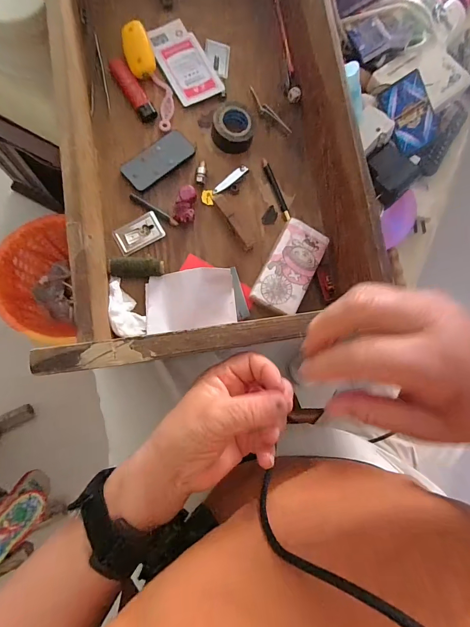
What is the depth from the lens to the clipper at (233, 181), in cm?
37.7
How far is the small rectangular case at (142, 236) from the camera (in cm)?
36.0
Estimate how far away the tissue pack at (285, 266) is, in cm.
37.5
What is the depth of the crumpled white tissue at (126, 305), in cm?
33.5
